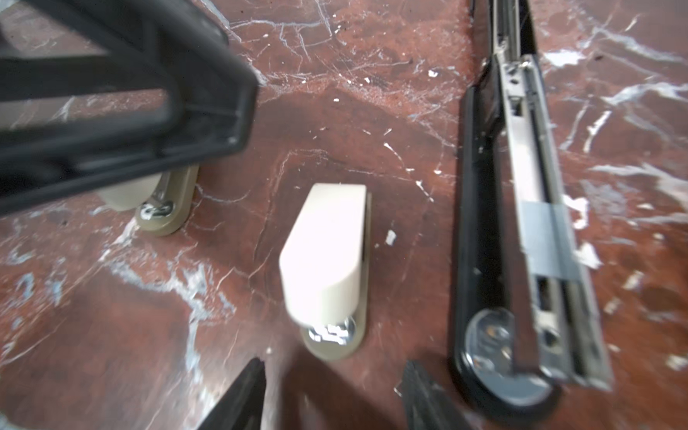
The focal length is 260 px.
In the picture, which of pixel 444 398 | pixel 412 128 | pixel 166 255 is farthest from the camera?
pixel 412 128

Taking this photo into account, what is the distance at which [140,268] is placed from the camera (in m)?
0.132

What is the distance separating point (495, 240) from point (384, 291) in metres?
0.051

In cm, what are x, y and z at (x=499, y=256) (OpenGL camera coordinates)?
(6.3, -1.6, -11.0)

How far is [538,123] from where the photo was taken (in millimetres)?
113

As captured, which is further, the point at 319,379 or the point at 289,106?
the point at 289,106

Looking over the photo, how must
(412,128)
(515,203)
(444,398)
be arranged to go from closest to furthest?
(444,398) → (515,203) → (412,128)

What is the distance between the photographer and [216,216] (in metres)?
0.142

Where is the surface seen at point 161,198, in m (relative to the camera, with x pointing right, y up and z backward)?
(-0.096, 0.008, -0.132)

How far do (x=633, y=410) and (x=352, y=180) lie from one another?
0.135 m

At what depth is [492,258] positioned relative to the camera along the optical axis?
0.110 meters

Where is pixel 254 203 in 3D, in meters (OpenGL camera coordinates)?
(-0.050, 0.006, -0.144)

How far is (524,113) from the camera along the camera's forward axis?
11.6cm

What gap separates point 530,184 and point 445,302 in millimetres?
54

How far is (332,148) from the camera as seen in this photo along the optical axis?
0.156 m

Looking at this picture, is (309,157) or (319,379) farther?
(309,157)

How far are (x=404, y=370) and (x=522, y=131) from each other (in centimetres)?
10.1

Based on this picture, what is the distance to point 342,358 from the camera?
0.350 feet

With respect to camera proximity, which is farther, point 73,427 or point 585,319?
point 73,427

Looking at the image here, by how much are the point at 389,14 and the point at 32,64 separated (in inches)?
8.43

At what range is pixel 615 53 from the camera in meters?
0.169

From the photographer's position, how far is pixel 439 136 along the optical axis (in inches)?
6.03

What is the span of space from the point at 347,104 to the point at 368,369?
142 mm
